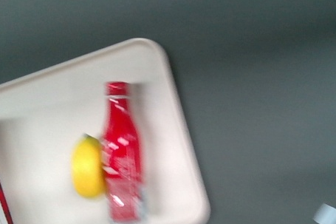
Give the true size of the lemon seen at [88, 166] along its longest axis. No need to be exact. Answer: Approximately 3 inches.
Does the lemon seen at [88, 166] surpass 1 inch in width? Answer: Yes.
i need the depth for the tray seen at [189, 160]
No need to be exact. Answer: Around 16 inches.
